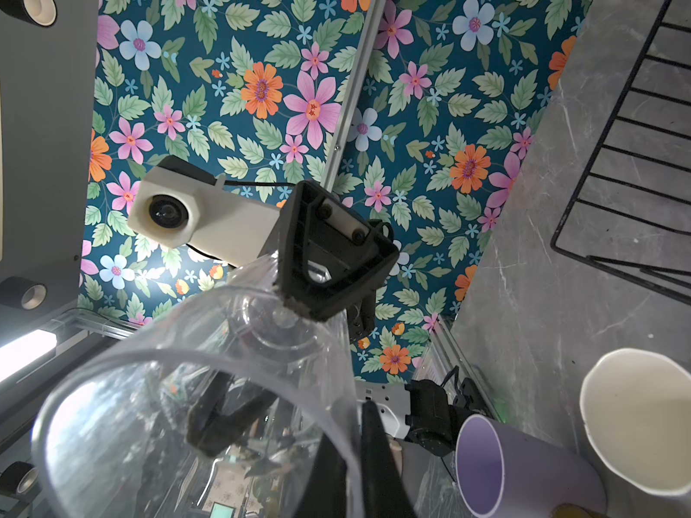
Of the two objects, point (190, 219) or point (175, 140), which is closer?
point (190, 219)

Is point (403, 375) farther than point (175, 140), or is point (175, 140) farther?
point (403, 375)

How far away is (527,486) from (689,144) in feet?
1.24

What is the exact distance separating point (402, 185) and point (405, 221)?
8.3 cm

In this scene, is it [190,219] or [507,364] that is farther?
[507,364]

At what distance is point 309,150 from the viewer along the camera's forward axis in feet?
2.21

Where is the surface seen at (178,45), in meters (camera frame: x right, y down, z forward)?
(-0.358, -0.430, 0.616)

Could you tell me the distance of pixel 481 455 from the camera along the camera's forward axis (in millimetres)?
345

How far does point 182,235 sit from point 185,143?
60.9 cm

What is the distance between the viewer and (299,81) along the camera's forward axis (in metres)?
0.63

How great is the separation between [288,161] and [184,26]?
1.081 ft

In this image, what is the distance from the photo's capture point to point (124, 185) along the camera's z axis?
71.0cm

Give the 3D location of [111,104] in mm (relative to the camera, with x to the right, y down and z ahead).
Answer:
(-527, -327, 656)

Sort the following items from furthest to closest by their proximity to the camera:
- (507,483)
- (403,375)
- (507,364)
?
(403,375), (507,364), (507,483)

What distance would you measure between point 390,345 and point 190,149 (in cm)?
69.4

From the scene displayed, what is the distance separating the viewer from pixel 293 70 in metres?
0.63

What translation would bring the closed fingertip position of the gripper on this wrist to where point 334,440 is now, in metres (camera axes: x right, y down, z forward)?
(-0.003, -0.006, -0.023)

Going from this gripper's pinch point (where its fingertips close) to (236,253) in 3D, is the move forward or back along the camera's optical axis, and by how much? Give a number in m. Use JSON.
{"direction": "forward", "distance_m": 0.168}

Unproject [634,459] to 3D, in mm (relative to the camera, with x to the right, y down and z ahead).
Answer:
(204, 133, 204)

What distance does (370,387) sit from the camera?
1.560 ft

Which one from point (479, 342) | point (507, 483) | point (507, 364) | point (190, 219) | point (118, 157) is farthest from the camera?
point (118, 157)

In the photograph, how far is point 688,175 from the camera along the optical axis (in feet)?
0.97

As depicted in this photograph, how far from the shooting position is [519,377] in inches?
17.92

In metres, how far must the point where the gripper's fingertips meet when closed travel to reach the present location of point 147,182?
0.17

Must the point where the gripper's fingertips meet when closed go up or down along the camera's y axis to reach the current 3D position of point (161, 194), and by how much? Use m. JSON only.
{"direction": "up", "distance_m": 0.084}

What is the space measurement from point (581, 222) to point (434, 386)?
324mm

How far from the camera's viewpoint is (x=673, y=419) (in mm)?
231
